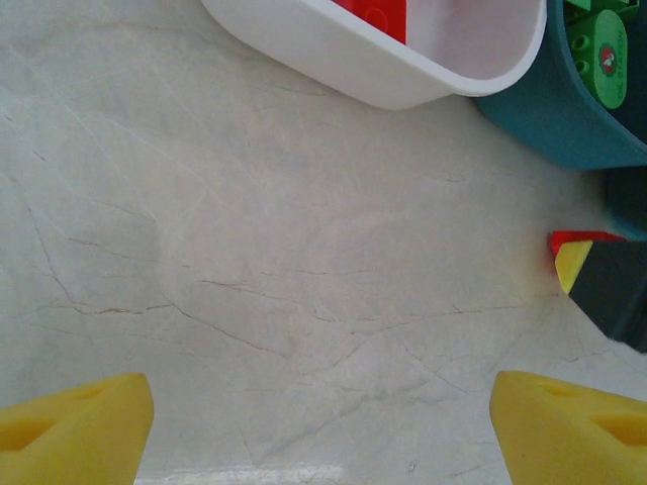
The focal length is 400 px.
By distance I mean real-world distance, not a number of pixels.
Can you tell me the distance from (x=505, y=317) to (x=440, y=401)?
73 mm

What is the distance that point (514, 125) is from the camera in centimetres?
23.5

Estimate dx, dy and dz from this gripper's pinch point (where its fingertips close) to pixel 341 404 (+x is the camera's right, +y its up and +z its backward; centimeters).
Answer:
(1.1, -4.8, -11.2)

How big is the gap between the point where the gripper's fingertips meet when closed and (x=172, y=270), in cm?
10.2

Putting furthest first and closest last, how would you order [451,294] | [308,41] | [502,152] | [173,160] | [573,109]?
[502,152], [451,294], [573,109], [173,160], [308,41]

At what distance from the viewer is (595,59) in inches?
9.72

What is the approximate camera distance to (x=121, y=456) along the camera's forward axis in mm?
80

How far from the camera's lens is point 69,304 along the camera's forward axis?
0.499ft

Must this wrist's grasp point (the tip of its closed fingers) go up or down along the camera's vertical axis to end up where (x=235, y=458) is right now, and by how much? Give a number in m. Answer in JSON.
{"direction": "down", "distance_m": 0.063}

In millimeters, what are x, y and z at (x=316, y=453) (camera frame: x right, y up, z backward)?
(0, -105, -198)

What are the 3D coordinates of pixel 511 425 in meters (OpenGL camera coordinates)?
(0.042, -0.039, -0.085)

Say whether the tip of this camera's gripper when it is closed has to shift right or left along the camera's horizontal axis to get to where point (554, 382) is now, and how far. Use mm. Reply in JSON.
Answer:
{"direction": "right", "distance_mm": 49}

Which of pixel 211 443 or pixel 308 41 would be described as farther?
pixel 211 443

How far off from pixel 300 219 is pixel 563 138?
0.524 ft

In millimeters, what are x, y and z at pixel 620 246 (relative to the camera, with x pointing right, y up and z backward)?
(165, -1, -214)

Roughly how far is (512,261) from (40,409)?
26.3 centimetres

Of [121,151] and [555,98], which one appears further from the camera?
[555,98]

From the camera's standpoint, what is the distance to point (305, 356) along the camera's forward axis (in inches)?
7.72

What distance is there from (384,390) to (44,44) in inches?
8.68

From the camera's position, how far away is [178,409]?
16.9 centimetres

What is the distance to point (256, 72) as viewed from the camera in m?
0.186

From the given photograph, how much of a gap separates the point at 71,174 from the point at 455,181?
0.657ft

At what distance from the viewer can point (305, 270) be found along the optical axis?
19.6cm

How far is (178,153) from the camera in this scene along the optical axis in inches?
6.71

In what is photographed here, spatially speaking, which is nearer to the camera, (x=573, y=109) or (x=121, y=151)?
(x=121, y=151)

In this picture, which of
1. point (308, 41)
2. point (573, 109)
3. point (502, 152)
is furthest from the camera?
point (502, 152)

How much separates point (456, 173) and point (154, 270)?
0.588 ft
